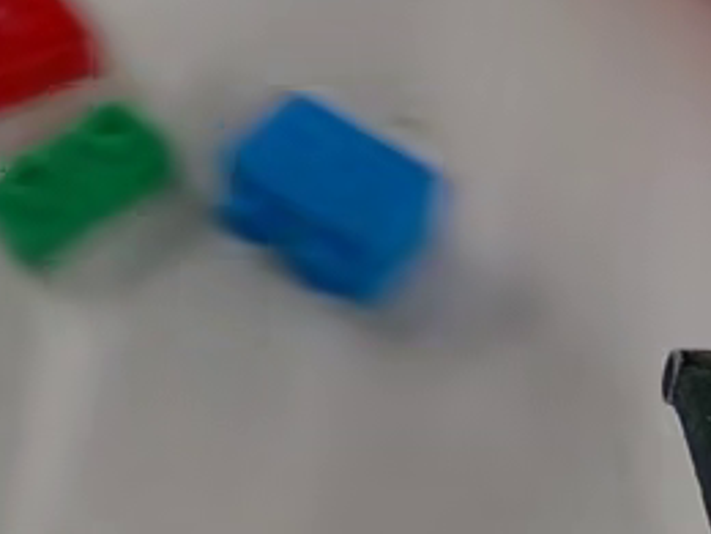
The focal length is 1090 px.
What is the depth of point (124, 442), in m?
0.170
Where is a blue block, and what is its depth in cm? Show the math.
Pixel: (318, 193)
Edge pixels: (237, 146), (420, 256)
Size in the image = √((420 − 237)² + (256 − 146)²) = 214 px
Actual size ≈ 3.5 cm
Depth = focal length × actual size / size in the image = 1090 × 3.5 / 214 = 17.8 cm
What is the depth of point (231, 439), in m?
0.170
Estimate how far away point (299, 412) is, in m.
0.172
